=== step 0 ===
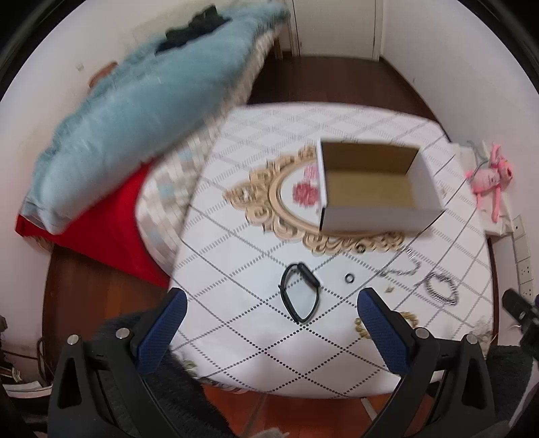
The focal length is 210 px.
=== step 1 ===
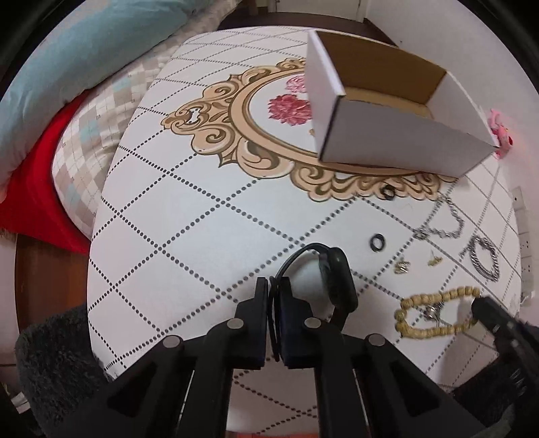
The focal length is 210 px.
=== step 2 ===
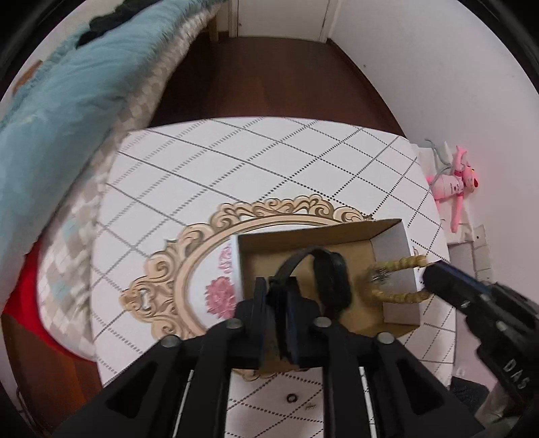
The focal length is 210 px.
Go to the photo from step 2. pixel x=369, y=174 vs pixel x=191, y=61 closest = pixel x=369, y=174
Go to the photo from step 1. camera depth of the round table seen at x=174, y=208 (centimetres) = 15.4
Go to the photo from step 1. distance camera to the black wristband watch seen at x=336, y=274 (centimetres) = 10.4
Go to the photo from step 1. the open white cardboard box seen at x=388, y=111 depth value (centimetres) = 9.9
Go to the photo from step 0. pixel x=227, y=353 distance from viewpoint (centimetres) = 23.6
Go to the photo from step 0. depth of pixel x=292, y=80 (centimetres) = 130.1
